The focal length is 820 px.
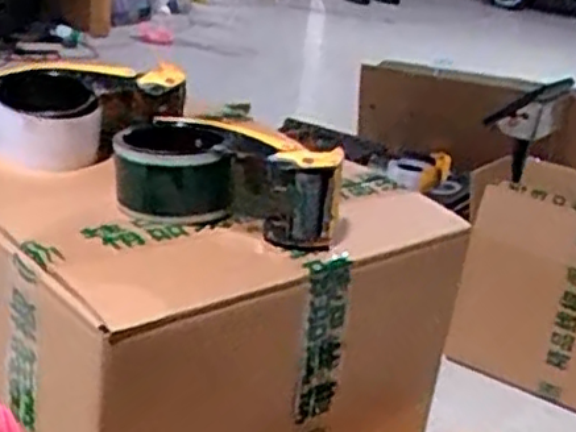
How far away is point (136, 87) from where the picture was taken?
0.747 meters

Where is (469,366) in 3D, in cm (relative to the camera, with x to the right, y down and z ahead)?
(31.5, 26.1, 140.6)

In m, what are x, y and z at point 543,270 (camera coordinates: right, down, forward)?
(0.407, 0.087, 1.286)

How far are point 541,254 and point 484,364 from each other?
22.6 centimetres

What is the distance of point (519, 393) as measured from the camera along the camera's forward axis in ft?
4.323

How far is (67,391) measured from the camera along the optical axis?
505 mm

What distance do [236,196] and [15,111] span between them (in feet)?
0.695

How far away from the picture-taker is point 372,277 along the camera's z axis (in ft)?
2.527

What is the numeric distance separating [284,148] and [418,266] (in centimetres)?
20.2

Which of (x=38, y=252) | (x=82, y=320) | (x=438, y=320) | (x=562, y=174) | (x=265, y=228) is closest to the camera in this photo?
(x=82, y=320)

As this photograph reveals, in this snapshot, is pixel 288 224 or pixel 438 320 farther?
pixel 438 320

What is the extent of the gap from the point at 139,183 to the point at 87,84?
136mm

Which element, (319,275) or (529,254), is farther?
(529,254)

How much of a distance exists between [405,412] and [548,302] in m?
0.596

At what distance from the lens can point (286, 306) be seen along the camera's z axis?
58.1 centimetres

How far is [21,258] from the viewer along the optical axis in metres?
0.539

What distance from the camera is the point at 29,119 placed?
68.6 centimetres

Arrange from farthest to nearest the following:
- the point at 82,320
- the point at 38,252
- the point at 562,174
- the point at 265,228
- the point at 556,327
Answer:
1. the point at 562,174
2. the point at 556,327
3. the point at 265,228
4. the point at 38,252
5. the point at 82,320

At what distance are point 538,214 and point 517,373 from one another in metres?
0.267

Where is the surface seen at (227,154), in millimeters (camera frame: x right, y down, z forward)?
(-45, -46, 611)

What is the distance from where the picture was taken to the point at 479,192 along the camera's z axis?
137.7 cm

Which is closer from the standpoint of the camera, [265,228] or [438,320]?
[265,228]

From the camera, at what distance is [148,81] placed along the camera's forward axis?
2.465ft
